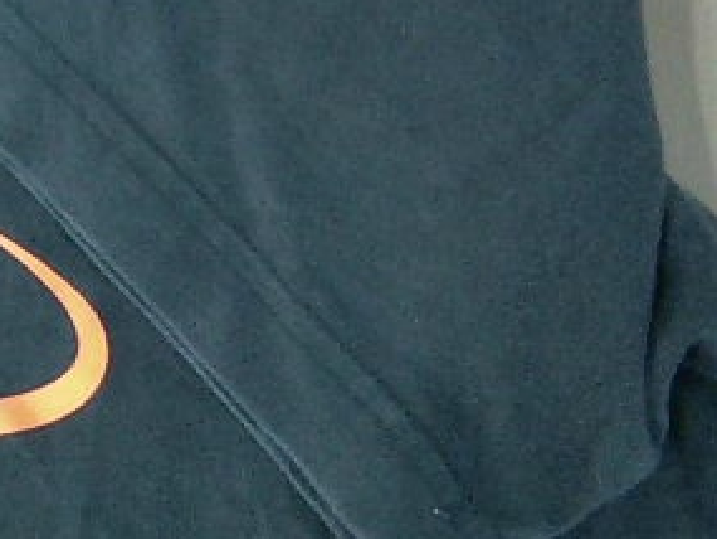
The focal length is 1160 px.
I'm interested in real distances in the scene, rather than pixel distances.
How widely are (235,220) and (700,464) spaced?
11.7cm

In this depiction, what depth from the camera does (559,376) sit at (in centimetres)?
25.6

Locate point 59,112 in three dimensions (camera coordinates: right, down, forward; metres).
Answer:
(-0.073, -0.039, 0.280)

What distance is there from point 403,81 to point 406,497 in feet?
0.31

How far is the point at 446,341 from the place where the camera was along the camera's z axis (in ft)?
0.86

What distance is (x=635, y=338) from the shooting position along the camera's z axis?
0.828 ft

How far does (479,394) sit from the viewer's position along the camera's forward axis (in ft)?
0.85

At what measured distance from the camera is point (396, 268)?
0.27 meters

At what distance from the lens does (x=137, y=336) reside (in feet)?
0.91

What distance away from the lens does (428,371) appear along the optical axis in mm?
263

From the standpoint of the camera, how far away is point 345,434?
0.27 meters

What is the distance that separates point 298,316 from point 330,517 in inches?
1.84

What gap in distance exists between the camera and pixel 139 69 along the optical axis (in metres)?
0.28

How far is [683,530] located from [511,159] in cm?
9.0

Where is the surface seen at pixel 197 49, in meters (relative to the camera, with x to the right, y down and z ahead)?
(-0.038, -0.052, 0.277)

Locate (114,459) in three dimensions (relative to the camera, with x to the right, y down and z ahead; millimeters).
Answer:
(-59, 46, 276)

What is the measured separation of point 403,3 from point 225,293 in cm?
7.7

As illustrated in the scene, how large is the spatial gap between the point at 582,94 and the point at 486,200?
3.0cm
